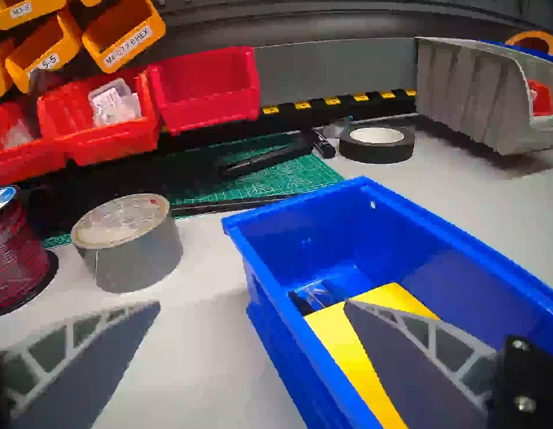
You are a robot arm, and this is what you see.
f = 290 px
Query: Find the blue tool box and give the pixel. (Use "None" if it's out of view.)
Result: (x=342, y=244)
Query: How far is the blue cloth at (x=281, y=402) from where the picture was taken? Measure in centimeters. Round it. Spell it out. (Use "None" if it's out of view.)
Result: None
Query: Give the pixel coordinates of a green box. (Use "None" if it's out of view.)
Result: None
